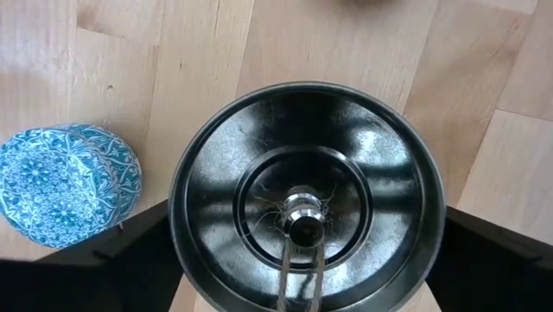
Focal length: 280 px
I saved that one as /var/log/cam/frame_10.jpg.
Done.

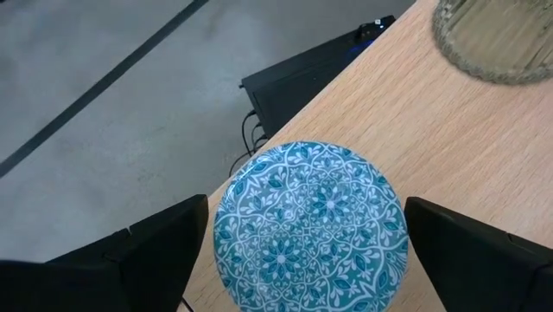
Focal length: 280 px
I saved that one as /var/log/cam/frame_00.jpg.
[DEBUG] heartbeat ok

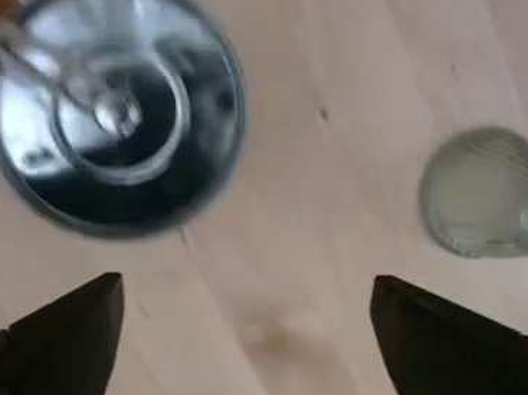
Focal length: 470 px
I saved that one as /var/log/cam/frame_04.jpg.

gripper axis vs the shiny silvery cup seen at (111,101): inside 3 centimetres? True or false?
false
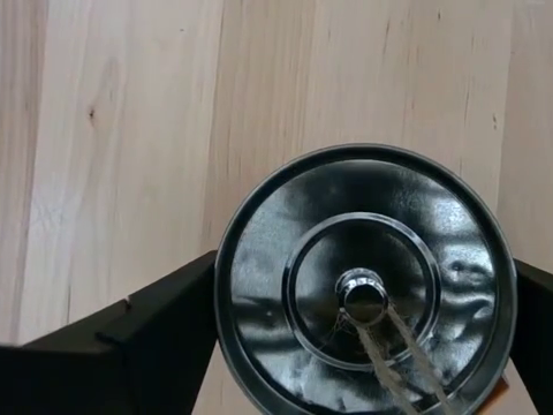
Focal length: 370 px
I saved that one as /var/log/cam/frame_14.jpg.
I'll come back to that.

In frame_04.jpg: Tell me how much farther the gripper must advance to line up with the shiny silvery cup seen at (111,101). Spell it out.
four centimetres
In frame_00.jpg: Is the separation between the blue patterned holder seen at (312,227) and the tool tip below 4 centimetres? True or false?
true
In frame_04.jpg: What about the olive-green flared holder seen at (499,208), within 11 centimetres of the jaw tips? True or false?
false
